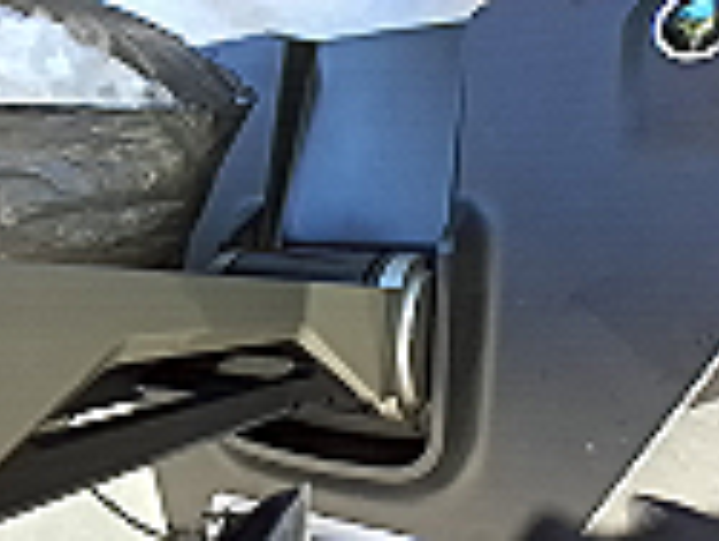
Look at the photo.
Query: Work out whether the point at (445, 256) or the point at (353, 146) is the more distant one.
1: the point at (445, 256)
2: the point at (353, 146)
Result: 2
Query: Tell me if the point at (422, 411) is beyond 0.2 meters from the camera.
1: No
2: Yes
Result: 2
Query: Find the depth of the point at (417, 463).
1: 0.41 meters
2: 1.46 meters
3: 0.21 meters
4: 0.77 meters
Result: 1
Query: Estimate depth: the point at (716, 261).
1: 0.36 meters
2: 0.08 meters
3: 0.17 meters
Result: 1
